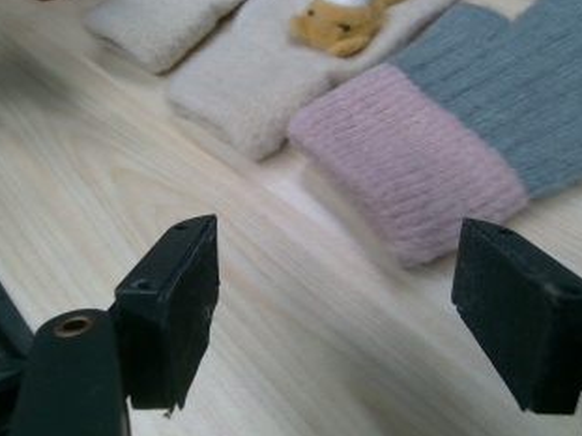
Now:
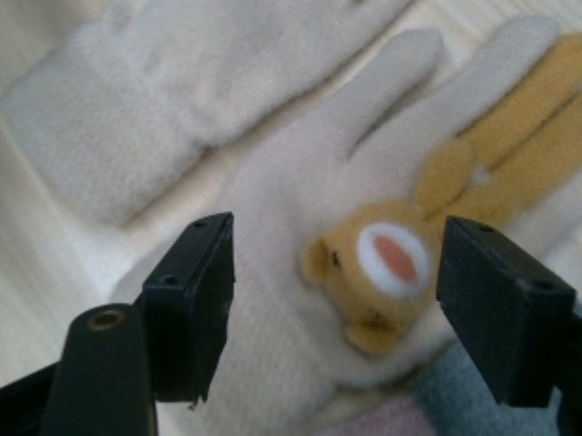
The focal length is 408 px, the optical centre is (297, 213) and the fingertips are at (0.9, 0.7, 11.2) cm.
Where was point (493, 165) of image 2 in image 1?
out of view
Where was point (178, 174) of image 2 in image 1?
[203, 28]
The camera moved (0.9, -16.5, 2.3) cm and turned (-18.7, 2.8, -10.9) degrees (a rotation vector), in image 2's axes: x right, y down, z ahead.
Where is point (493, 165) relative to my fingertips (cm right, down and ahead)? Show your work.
In image 1: out of view, so can't triangulate
Estimated depth ≈ 14.3 cm
Right of the camera = (x - centre x) * depth / focal length = (493 - 297) * 14.3 / 408 = 6.9 cm
Down from the camera = (y - centre y) * depth / focal length = (165 - 213) * 14.3 / 408 = -1.7 cm
Offset = (right, down, depth) - fingertips = (6.9, -1.7, 14.3) - (0.9, 0.7, 11.2) = (6.0, -2.4, 3.1) cm
If I closed now, would that point be between the fingertips? no
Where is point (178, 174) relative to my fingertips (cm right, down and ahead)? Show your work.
In image 1: (203, 28)
Lens distortion: small
With the camera's turn undone = (203, 28) rotated by (18.7, -2.8, 10.9) degrees = (216, -195)
Shift in y = -195 - 174 = -369 px
Pixels from centre = -195 - 213 = -408 px
Depth = (focal length * move down - pixels from centre * move ahead) / shift = (408 * (-16.5) - (-408) * 2.3) / (-369) = (-6732 - (-938.4)) / (-369) = -5793.6 / (-369) = 15.7 cm
Right of the camera = (x - centre x) * depth / focal length = (178 - 297) * 15.7 / 408 = -4.6 cm
Down from the camera = (y - centre y) * depth / focal length = (174 - 213) * 15.7 / 408 = -1.5 cm
Offset = (right, down, depth) - fingertips = (-4.6, -1.5, 15.7) - (0.9, 0.7, 11.2) = (-5.5, -2.2, 4.5) cm
If I closed now, would that point be between the fingertips? no
